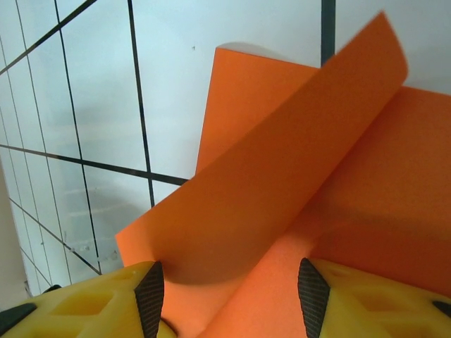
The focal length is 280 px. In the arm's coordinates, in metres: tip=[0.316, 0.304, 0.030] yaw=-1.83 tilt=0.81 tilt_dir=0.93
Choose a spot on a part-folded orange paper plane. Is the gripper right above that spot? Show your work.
Part-folded orange paper plane: pixel (323, 172)
Going straight down, the gripper lands at: (231, 274)
Gap right in the image ≈ 0.026 m
Gap up in the image ≈ 0.036 m
Image right, in the arm's axes = (cos(yaw), sin(yaw)) = (cos(-1.83), sin(-1.83)) = (-0.256, -0.967)
Image up, in the arm's axes = (-sin(yaw), cos(yaw)) = (0.967, -0.256)
Move = gap right × image right + gap up × image up = 0.026 × (-0.256, -0.967) + 0.036 × (0.967, -0.256) = (0.028, -0.034) m
Target = tip + move = (0.316, 0.304) + (0.028, -0.034) = (0.344, 0.270) m
Length of the move = √(0.028² + (-0.034)²) = 0.044 m
Lined up (within 0.02 m)? 0.044 ≥ 0.02, so no
